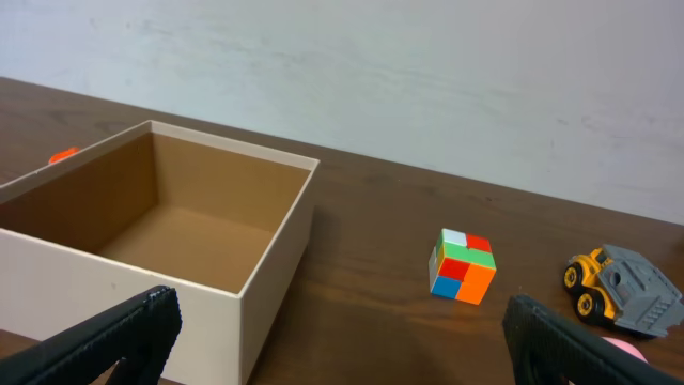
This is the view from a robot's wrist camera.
How far is the multicoloured cube from me, looking through this camera, in centimeters?
32.5cm, roughly.
Looking at the image, how far left or right of the fingertips is the multicoloured cube, in centimeters?
11.5cm right, more or less.
